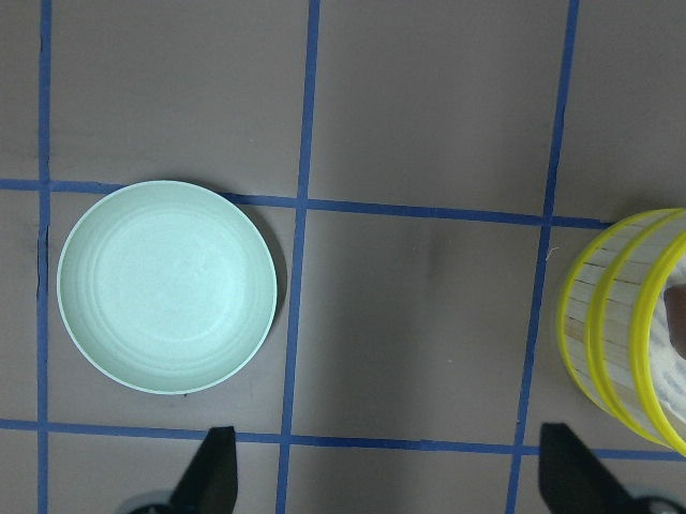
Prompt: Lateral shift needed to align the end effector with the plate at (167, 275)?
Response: 0.185 metres to the left.

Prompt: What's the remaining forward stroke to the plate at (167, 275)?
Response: Roughly 0.323 metres.

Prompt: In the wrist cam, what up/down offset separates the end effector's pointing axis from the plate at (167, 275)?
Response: 0.007 metres up.

